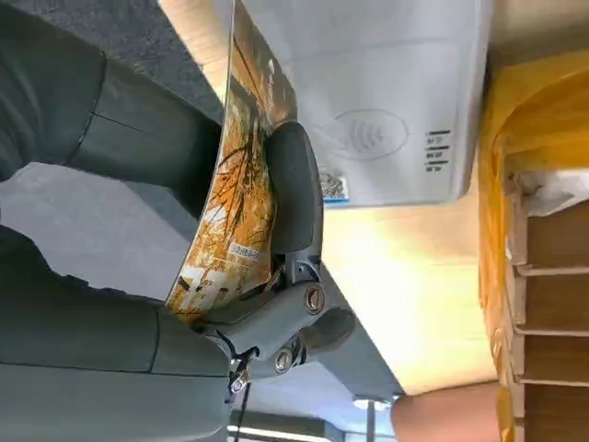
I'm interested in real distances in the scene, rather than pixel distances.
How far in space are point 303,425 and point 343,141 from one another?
556.7 centimetres

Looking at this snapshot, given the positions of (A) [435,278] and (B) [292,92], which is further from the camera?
(A) [435,278]

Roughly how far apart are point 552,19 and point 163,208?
1.646m

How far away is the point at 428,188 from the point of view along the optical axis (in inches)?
7.26

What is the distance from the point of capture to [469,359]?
0.428 m

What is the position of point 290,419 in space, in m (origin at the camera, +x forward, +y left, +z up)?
(5.145, 0.061, -2.582)

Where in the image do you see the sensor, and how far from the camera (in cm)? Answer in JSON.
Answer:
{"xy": [386, 102], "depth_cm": 14.9}

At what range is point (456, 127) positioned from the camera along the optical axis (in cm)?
15.4

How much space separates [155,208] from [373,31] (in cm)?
165.2

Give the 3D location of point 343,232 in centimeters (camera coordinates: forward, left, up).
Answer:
(27.2, -3.3, -0.8)

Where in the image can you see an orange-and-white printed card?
(238, 193)

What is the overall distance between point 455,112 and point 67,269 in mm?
2660

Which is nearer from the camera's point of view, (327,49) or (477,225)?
(327,49)

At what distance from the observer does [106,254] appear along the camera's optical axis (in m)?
2.108

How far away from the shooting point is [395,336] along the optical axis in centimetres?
40.4

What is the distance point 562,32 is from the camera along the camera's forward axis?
138 millimetres

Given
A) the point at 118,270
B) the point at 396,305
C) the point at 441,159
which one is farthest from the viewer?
the point at 118,270

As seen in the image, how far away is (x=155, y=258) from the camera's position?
2046 mm

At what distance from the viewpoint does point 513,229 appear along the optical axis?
0.428 ft
